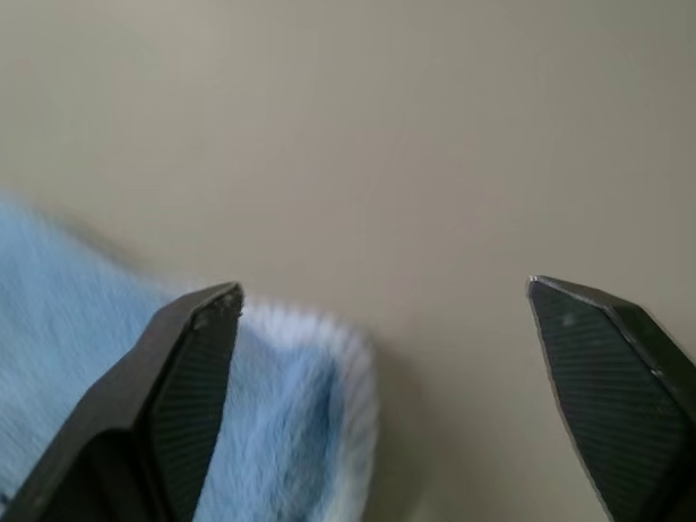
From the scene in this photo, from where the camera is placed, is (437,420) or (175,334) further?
(437,420)

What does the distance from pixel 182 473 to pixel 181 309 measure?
0.086 ft

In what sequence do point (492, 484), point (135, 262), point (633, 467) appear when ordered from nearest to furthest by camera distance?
point (633, 467), point (492, 484), point (135, 262)

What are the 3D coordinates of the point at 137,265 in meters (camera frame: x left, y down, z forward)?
(0.076, 0.002, 0.161)

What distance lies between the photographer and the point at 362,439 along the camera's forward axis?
0.371 ft

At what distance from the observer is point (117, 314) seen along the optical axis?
144 millimetres

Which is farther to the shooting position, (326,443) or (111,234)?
(111,234)

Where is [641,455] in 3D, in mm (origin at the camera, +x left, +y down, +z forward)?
(-43, 29, 66)

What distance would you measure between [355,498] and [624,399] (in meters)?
0.066

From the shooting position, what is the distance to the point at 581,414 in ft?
0.265

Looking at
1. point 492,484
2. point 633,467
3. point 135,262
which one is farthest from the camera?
point 135,262

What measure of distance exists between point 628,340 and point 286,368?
3.22 inches

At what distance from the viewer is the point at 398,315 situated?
0.133 metres

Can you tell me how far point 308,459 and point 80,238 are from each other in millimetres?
127

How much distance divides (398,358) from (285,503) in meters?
0.046

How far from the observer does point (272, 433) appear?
0.367 feet

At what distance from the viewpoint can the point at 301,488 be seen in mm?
107

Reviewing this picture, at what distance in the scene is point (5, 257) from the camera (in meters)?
0.165

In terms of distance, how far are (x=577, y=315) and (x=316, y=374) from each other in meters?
0.066

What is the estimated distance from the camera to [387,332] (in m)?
0.130

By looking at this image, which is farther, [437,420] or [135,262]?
[135,262]

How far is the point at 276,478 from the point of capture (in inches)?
4.21

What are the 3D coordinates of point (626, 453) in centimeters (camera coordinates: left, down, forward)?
(-4.3, 3.0, 6.9)
